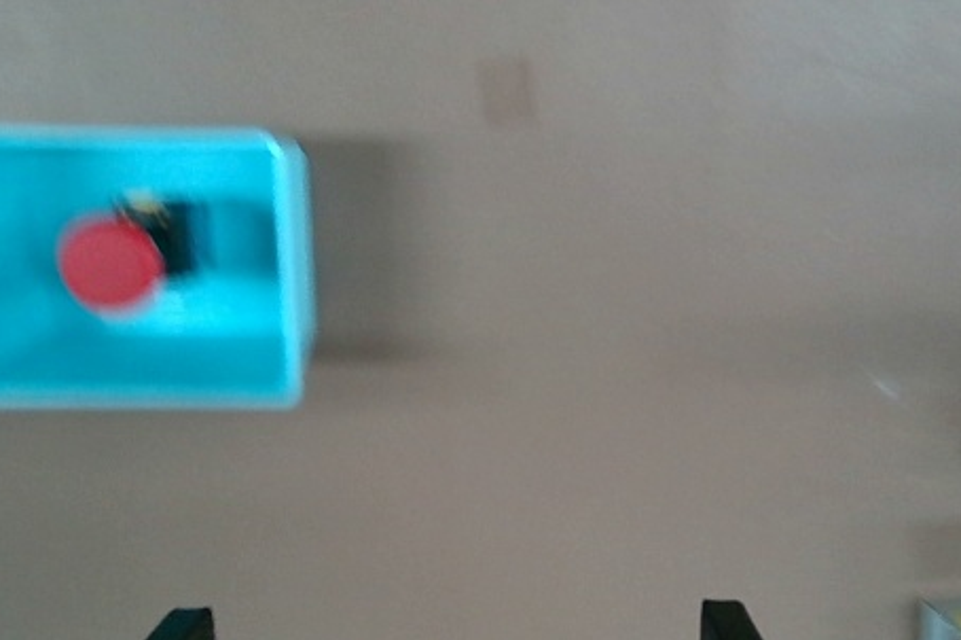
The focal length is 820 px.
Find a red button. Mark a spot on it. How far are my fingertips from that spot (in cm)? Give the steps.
Where the fingertips would meet: at (463, 622), depth ≈ 16.4 cm
Red button: at (111, 261), depth ≈ 31.0 cm
Forward = object depth − fingertip depth = 31.0 − 16.4 = 14.6 cm
Right of the fingertips ≈ -14.3 cm
Down from the fingertips ≈ -8.1 cm
Distance = √(forward² + right² + down²) = √(14.6² + (-14.3)² + (-8.1)²) = 22.0 cm
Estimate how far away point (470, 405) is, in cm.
41.7
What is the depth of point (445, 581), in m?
0.444
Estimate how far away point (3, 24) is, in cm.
35.9
